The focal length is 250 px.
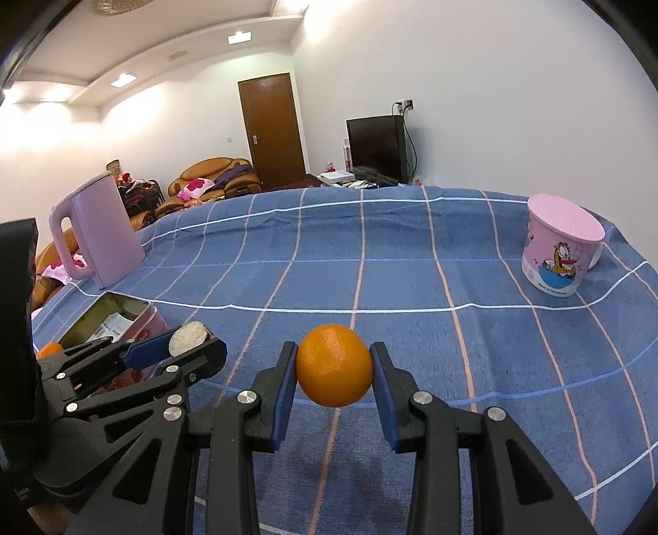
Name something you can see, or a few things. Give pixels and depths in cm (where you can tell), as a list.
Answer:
- blue checked cloth [370,268]: 28.1 cm
- orange [334,371]: 9.7 cm
- pink tin [144,315]: 18.6 cm
- pink kettle [99,239]
- pink cartoon cup [559,251]

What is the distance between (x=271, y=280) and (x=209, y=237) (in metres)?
0.185

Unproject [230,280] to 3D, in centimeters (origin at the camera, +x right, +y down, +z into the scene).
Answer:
(-12.8, -0.4, 30.1)

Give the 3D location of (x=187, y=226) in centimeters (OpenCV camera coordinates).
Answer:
(-26.9, -10.5, 40.7)

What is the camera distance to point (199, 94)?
2.797 metres

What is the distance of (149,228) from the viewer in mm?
461

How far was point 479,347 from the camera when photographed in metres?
0.162

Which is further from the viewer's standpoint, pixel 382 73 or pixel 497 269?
pixel 382 73

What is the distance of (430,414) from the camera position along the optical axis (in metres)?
0.064

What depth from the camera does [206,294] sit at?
0.282m

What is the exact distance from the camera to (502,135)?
74.8cm

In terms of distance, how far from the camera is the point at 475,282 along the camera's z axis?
23.2cm

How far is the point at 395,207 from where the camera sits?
31.3 cm

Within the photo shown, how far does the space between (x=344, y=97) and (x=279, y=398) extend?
2659 millimetres

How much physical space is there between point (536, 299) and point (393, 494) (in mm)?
224

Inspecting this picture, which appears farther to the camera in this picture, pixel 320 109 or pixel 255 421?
pixel 320 109

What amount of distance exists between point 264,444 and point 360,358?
54mm

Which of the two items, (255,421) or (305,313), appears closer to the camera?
(255,421)
